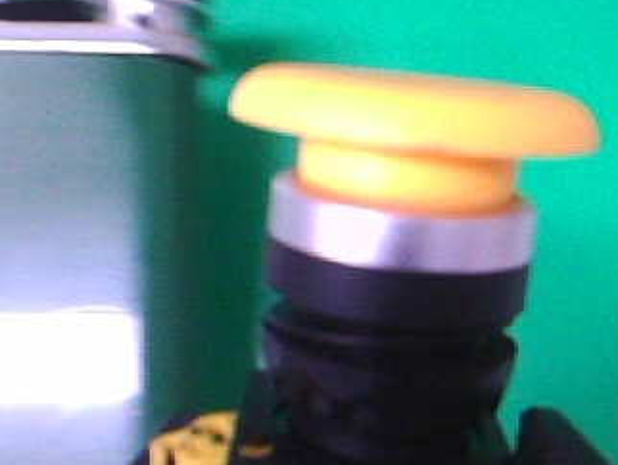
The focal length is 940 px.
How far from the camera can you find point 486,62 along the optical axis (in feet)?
0.880

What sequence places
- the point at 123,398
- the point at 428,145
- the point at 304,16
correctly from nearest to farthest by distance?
the point at 428,145, the point at 123,398, the point at 304,16

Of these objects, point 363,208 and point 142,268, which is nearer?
point 363,208

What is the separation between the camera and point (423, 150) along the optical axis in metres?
0.087

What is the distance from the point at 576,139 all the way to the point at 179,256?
0.387ft

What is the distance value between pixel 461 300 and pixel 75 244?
4.74 inches

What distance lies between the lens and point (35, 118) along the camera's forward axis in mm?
198

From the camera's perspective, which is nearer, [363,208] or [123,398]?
[363,208]

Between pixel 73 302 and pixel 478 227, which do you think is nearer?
pixel 478 227

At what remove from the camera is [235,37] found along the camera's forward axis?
26.8cm

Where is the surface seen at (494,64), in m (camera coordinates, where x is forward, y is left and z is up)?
(0.268, -0.053, 0.048)

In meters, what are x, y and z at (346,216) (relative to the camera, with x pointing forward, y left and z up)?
(0.090, -0.004, 0.002)

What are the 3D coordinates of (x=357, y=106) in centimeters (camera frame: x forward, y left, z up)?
(8.7, -0.5, 1.2)

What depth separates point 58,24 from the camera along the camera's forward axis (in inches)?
8.03

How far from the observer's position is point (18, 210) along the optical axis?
0.642ft

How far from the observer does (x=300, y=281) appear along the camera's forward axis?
9.5 cm

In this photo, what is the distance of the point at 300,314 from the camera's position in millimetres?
97

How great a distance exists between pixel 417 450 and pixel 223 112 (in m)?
0.182

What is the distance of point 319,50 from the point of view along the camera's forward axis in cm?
26.8

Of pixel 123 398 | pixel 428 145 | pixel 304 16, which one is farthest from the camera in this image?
pixel 304 16

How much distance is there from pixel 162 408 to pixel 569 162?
13.7 centimetres

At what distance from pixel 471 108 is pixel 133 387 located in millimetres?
123

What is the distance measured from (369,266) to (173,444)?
0.097 ft
